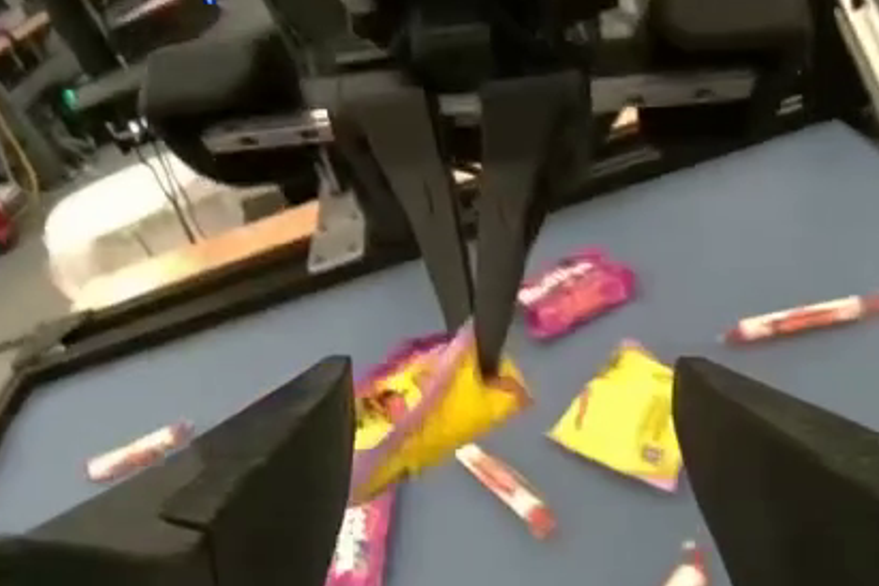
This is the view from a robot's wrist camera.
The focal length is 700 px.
Q1. If this photo were mirrored horizontally, on which side of the magenta packet at column 587, row 287 would the gripper appear, left or right?
A1. right

Q2. If a marble started at the magenta packet at column 587, row 287 and rolled straight toward the right edge of the photo, would it cross the photo's centre line?
A2. no

Q3. If the image is read out row by row starting from the top, is the yellow candy packet at column 614, row 428 reached before the magenta packet at column 587, row 287?
A3. no

